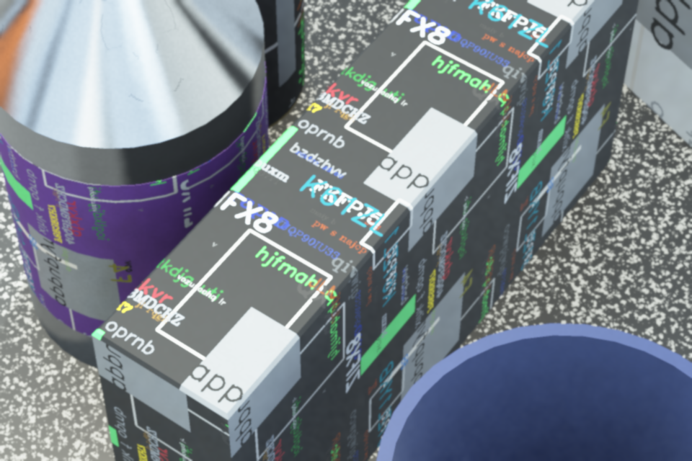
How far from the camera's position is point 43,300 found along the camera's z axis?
1.610ft

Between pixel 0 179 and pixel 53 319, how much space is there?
0.062m

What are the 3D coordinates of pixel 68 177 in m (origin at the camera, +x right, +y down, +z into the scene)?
(-0.063, -0.012, 0.435)

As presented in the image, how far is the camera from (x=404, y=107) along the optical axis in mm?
436

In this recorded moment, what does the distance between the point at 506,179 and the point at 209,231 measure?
8.8 centimetres

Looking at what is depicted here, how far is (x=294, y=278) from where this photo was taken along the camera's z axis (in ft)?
1.335

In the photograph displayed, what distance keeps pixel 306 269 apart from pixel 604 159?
0.505 feet

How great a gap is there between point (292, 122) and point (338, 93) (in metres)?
0.114

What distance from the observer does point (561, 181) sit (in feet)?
1.672

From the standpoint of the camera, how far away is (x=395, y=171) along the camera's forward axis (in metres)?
0.425

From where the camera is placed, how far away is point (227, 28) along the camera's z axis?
0.433m

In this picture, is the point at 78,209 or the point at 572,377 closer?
the point at 572,377

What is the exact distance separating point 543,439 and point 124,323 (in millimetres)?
95

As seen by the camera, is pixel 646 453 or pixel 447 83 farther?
pixel 447 83

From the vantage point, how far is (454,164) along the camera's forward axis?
1.408ft

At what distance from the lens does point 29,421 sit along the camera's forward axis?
490 mm

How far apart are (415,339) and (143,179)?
0.082 m

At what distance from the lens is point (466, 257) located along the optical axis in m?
0.471

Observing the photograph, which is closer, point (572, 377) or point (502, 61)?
point (572, 377)

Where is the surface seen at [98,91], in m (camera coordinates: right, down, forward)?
(-0.055, -0.031, 0.420)

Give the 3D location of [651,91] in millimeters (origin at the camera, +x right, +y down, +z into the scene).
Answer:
(88, -40, 549)
